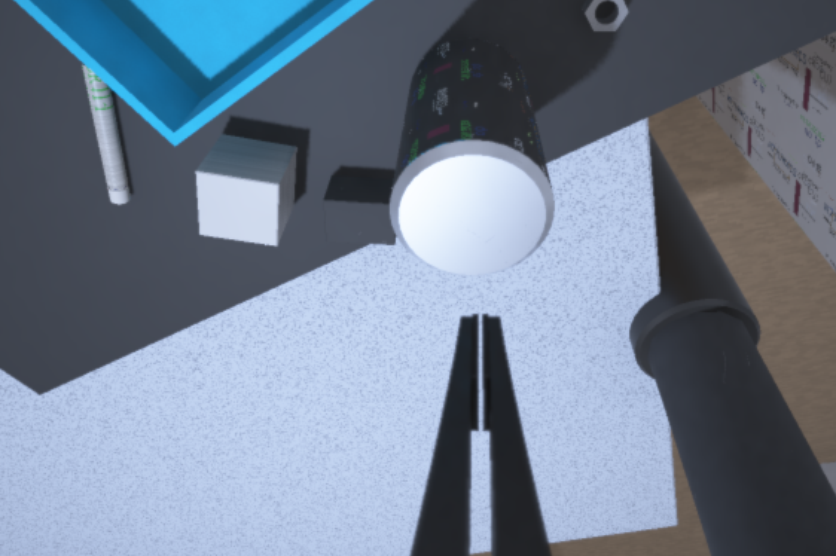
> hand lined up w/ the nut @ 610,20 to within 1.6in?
nope
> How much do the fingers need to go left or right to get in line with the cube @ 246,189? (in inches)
left 4.9in
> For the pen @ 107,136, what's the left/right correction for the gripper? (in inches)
left 8.2in
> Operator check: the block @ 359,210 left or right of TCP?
left
